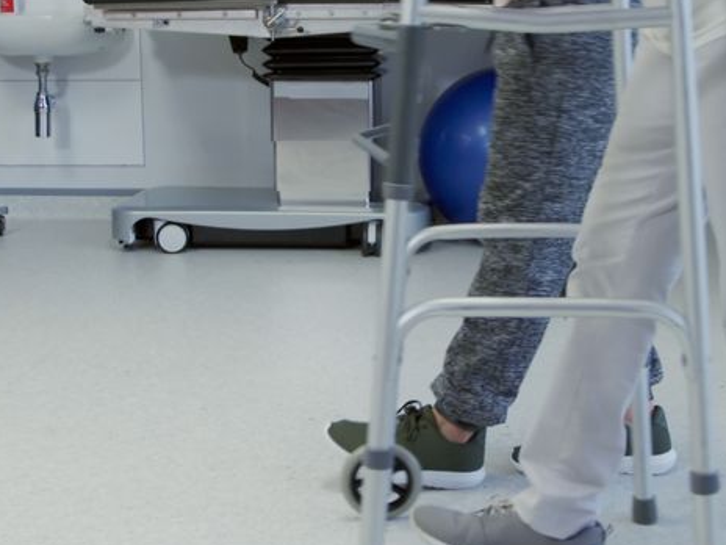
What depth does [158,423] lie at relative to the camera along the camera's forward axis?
259cm

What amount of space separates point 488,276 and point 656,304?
2.24 ft

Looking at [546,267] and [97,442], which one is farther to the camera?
[97,442]

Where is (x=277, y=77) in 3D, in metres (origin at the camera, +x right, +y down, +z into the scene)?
(-0.26, -0.59, 4.26)

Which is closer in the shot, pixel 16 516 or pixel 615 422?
pixel 615 422

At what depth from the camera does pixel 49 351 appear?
313 cm

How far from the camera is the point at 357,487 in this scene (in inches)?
81.5

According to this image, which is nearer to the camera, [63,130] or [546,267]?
[546,267]

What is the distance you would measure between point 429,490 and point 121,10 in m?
2.28

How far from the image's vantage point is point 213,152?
16.1 feet

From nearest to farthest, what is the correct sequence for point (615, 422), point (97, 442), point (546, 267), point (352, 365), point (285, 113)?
point (615, 422)
point (546, 267)
point (97, 442)
point (352, 365)
point (285, 113)

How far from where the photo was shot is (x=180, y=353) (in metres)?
3.10

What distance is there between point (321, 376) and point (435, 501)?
752mm

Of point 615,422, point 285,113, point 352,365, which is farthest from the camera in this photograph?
point 285,113

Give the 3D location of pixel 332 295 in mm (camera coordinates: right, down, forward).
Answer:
(-79, 59, 3698)

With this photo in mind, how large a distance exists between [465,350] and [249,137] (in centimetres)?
290

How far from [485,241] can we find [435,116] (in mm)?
2063

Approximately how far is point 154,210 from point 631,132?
2871 mm

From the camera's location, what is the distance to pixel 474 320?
2066 millimetres

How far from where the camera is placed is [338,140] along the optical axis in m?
4.28

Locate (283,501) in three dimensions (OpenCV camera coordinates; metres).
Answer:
(-0.12, 0.35, 2.17)

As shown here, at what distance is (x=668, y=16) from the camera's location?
4.49 ft

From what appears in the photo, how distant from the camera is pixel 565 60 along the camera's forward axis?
1910 mm
